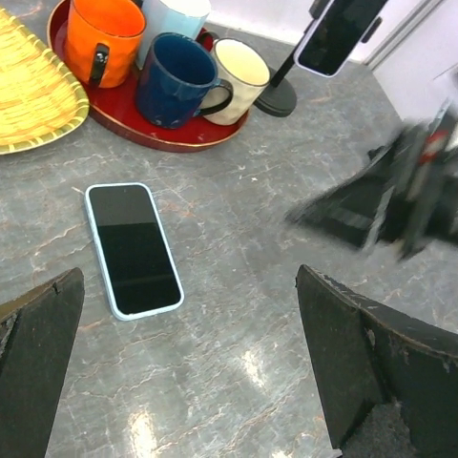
Which thirds line would the phone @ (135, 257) have to cross the centre of the frame to reach: right or left? Return JSON. -> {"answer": "right"}
If you stood in front of the camera looking at it, would the phone be on your right? Return JSON. -> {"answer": "yes"}
